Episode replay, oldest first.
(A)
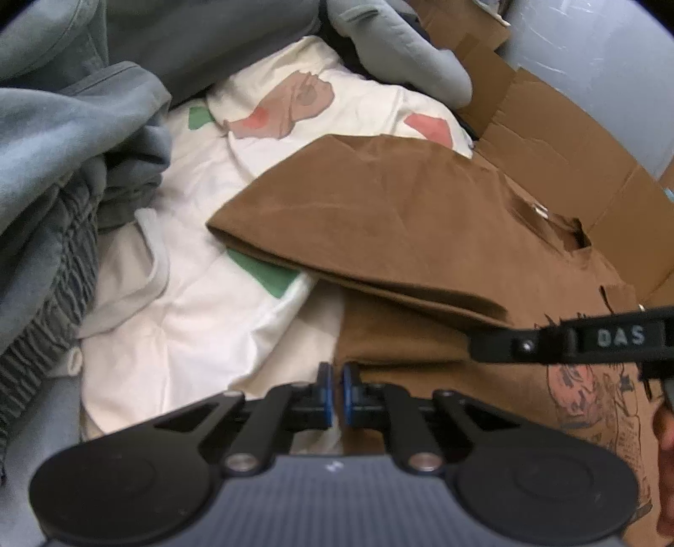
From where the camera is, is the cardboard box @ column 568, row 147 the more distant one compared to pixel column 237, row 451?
yes
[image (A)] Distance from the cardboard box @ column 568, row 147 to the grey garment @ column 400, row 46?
roughly 15.0 in
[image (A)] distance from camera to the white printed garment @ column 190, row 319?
roughly 5.5 in
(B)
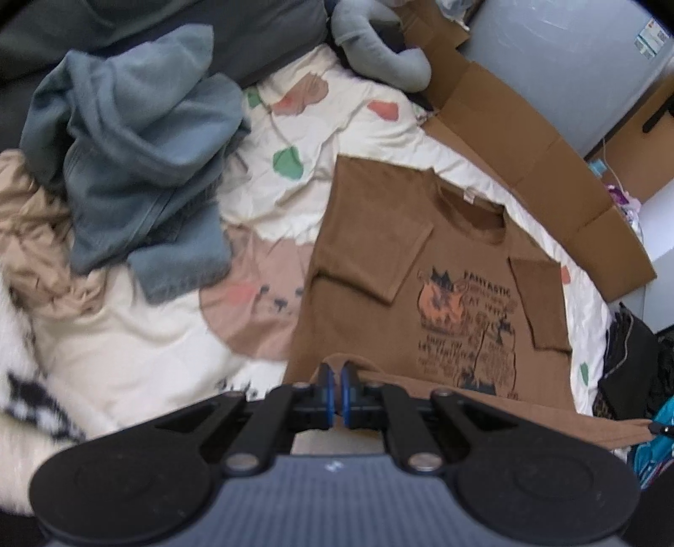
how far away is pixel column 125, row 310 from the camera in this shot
roughly 11.7 in
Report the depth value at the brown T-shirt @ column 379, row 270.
roughly 16.6 in
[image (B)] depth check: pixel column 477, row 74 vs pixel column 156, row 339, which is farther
pixel column 477, row 74
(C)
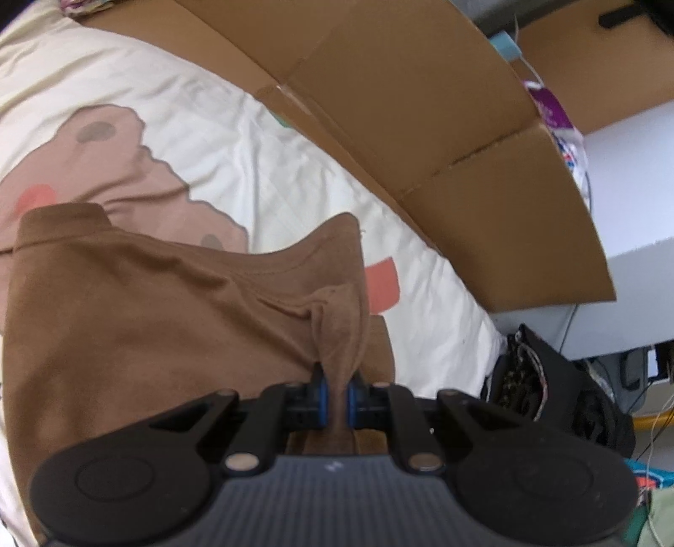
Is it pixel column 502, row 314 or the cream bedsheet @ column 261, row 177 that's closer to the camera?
the cream bedsheet @ column 261, row 177
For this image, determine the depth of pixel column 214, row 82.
roughly 9.6 in
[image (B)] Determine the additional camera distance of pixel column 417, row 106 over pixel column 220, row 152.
roughly 10.2 in
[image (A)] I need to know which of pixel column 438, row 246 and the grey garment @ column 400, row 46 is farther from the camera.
the grey garment @ column 400, row 46
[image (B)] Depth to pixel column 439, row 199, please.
roughly 20.2 in
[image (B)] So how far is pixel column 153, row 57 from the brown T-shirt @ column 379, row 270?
roughly 16.0 in
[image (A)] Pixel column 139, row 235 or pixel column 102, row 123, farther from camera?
pixel column 139, row 235
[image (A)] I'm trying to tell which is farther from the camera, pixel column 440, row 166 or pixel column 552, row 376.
pixel column 440, row 166
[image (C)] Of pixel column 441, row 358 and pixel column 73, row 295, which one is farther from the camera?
pixel column 441, row 358
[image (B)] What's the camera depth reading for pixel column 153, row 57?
roughly 9.2 in
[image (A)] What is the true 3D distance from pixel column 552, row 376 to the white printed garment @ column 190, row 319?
roughly 9.7 in
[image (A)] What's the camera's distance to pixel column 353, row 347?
roughly 5.8 in
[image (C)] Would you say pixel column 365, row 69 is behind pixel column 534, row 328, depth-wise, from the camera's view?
no
